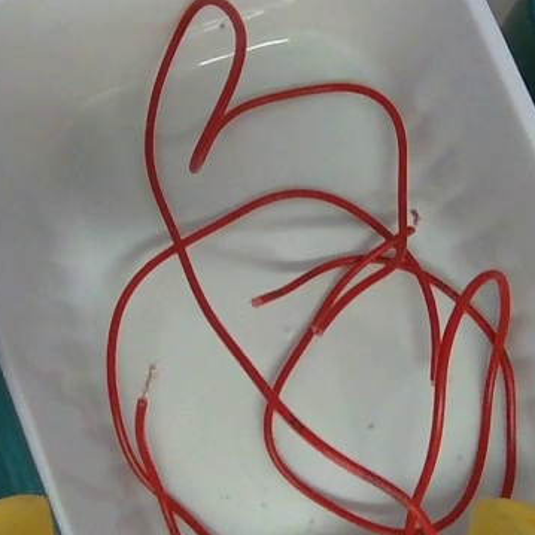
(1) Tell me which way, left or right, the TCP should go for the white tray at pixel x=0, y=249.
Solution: left
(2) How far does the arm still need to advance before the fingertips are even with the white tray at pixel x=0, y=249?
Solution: about 0.089m
